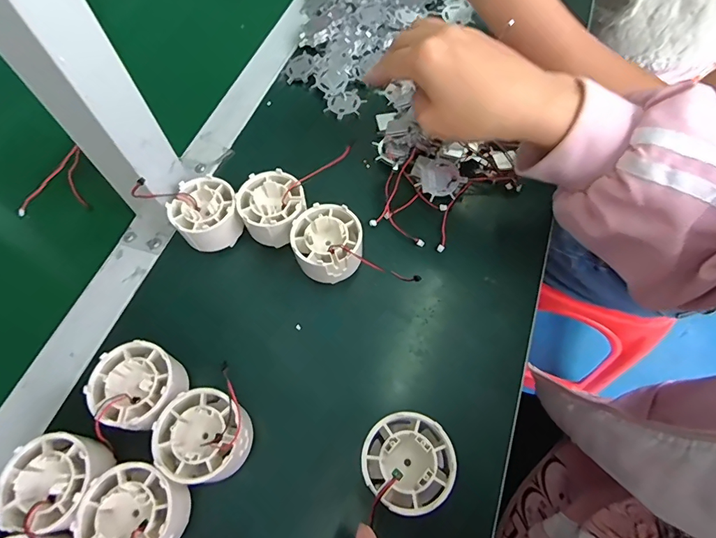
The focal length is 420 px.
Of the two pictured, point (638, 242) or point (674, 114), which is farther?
point (638, 242)

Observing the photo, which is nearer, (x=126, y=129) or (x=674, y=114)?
(x=674, y=114)

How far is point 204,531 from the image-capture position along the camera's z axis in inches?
10.44

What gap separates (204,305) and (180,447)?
110mm

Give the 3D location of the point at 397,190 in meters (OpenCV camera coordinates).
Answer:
(0.034, -0.067, 0.363)

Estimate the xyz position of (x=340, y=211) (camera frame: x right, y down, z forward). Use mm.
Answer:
(-13, -44, 322)

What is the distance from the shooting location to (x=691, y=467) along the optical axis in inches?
10.11

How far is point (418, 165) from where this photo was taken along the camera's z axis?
14.42 inches

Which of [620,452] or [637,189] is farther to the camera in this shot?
[620,452]

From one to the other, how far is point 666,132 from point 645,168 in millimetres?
22

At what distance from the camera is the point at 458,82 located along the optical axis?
0.27m

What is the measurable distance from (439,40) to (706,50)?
794 mm

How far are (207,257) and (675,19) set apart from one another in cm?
87.8

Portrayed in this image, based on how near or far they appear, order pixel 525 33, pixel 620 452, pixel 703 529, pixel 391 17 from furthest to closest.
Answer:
1. pixel 391 17
2. pixel 525 33
3. pixel 620 452
4. pixel 703 529

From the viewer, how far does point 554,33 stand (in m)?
0.35

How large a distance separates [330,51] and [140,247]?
0.28 m

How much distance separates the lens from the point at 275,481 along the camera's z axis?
29.3 cm

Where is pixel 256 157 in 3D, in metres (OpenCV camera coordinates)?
(-0.096, -0.105, 0.400)

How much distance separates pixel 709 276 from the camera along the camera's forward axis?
0.912 ft

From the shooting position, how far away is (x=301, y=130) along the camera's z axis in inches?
16.33

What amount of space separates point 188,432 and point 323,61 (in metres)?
0.37

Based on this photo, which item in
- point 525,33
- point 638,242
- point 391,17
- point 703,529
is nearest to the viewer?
point 703,529

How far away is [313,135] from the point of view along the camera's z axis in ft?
1.35
